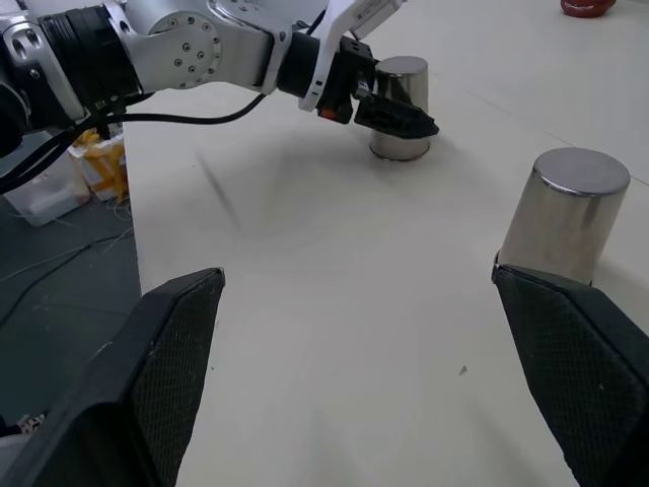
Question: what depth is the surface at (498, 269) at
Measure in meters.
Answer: 0.102 meters

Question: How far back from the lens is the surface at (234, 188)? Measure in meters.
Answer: 0.378 meters

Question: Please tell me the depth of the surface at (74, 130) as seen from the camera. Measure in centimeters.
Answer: 29.3 centimeters

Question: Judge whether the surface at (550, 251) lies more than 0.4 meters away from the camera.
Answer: nope

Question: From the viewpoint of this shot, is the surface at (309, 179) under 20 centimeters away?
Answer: nope

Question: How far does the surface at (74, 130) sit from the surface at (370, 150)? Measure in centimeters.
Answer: 25.2 centimeters

